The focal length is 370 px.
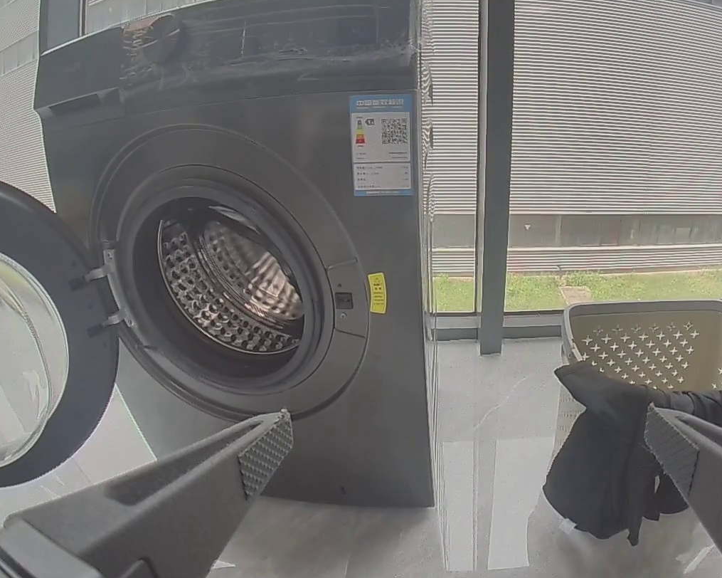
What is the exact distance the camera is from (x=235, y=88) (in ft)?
1.250

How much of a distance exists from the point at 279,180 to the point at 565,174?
848mm

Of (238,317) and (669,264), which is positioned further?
(669,264)

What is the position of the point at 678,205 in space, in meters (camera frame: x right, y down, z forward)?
(0.976, -0.237, 0.853)

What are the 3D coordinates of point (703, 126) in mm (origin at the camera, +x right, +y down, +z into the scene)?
(996, -465, 715)

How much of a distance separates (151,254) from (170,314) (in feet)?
0.346

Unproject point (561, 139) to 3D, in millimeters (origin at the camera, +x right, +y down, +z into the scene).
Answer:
(544, -410, 862)

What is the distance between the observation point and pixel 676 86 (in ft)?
2.253

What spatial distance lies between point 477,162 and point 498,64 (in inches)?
11.03

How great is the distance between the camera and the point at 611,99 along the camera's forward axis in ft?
2.510

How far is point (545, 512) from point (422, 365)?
17.01 inches

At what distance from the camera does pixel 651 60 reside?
676mm

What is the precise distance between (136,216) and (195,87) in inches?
8.26

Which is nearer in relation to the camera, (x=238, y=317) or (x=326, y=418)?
(x=326, y=418)

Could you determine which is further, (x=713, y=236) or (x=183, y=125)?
(x=713, y=236)

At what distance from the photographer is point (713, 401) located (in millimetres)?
351

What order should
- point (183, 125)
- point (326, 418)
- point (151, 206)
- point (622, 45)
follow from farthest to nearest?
point (622, 45) > point (326, 418) > point (151, 206) > point (183, 125)

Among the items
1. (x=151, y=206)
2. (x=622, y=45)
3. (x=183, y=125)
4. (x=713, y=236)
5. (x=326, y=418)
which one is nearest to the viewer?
(x=183, y=125)

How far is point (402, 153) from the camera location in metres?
0.378

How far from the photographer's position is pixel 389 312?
1.543ft

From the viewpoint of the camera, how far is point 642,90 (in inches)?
28.55

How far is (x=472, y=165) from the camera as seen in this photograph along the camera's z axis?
3.114ft

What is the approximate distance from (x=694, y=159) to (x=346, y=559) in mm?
1358
